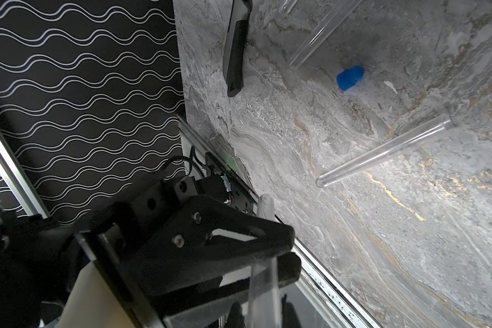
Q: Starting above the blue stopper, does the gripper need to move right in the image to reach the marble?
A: yes
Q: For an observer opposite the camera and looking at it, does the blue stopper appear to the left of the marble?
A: no
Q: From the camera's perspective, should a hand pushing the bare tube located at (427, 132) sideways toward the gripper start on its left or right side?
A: right
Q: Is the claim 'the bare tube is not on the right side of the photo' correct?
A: no
